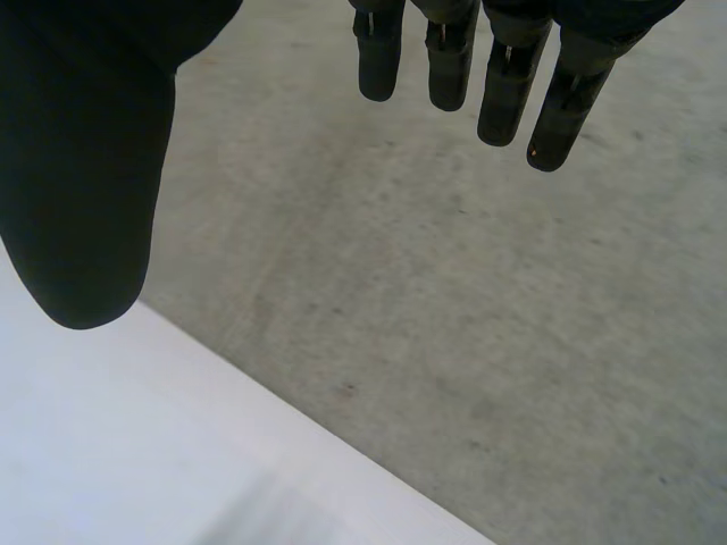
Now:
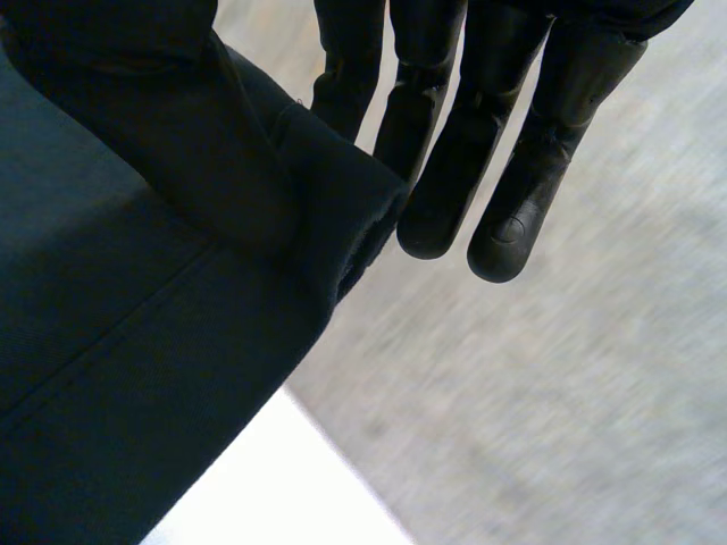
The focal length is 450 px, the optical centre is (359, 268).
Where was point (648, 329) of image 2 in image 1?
[559, 236]
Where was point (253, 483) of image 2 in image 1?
[244, 465]
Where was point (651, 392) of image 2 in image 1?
[573, 289]
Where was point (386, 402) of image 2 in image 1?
[351, 363]
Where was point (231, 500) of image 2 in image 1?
[226, 485]
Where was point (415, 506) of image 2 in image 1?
[400, 449]
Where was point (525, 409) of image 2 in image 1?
[474, 333]
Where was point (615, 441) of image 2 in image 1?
[554, 339]
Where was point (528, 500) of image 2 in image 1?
[495, 412]
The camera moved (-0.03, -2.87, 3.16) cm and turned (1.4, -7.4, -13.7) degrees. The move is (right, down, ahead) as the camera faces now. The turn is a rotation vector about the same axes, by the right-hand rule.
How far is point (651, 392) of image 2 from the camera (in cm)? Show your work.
In image 1: (573, 289)
Lens distortion: small
Without the rotation = (573, 289) rotated by (-1.4, 7.4, 13.7) degrees = (636, 363)
Parallax in y = 363 - 392 = -29 px
Pixels from centre = 363 - 268 = 95 px
Depth = (focal length · move down - pixels from centre · move ahead) / parallax = (450 · (-2.87) - 95 · 3.16) / (-29) = (-1291.5 - 300.2) / (-29) = -1591.7 / (-29) = 54.9 cm
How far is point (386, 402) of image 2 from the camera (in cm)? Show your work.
In image 1: (351, 363)
Lens distortion: small
Without the rotation = (351, 363) rotated by (-1.4, 7.4, 13.7) degrees = (385, 377)
Parallax in y = 377 - 402 = -25 px
Pixels from centre = 377 - 268 = 109 px
Depth = (focal length · move down - pixels from centre · move ahead) / parallax = (450 · (-2.87) - 109 · 3.16) / (-25) = (-1291.5 - 344.44) / (-25) = -1635.94 / (-25) = 65.4 cm
